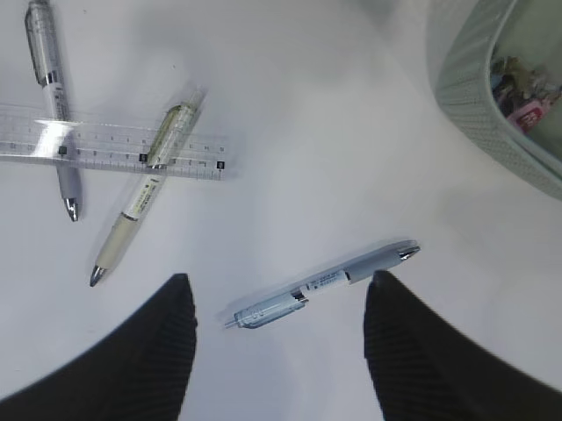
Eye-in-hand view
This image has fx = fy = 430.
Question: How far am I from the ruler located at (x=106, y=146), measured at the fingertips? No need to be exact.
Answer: 205 mm

